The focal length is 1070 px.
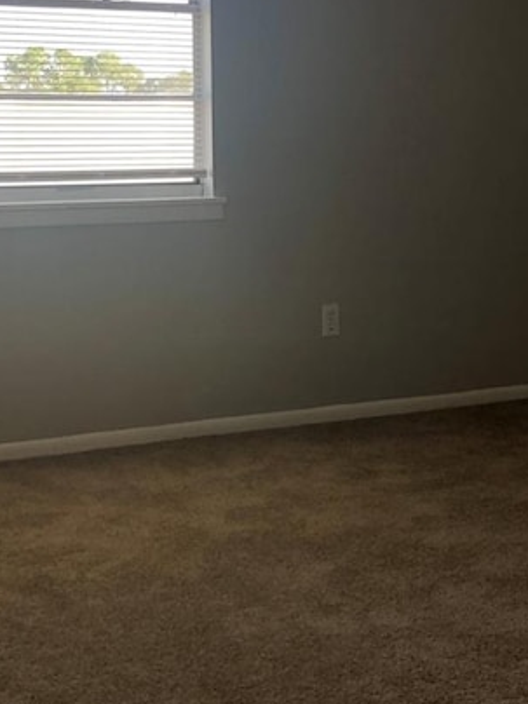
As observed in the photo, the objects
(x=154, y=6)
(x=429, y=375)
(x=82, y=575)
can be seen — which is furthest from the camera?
(x=429, y=375)

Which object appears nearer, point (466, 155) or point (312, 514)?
point (312, 514)

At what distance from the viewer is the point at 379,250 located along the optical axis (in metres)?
4.06

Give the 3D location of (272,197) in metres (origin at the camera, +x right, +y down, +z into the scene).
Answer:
(0.03, -0.56, 3.83)

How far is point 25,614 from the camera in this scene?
2.38m

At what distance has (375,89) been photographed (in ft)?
13.0

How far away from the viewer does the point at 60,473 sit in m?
3.37

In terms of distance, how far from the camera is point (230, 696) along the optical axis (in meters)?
2.07

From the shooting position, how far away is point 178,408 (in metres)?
3.79

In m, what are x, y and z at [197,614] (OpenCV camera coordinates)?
(-0.15, 0.57, 2.40)

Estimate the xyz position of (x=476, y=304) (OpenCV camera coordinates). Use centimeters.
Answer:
(83, -20, 429)

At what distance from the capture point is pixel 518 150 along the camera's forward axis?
4284 mm

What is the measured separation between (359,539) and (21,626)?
0.94m

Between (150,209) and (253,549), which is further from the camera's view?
(150,209)

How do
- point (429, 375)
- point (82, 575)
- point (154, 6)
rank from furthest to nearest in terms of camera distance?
point (429, 375) > point (154, 6) > point (82, 575)

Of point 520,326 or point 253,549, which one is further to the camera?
point 520,326

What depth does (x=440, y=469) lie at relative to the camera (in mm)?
3467

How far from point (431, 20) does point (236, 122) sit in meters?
0.91

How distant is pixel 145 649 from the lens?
2.24 meters

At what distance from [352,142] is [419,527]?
1.59 meters

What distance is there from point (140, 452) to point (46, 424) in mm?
330

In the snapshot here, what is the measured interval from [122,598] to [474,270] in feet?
7.55

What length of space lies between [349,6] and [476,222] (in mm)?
993
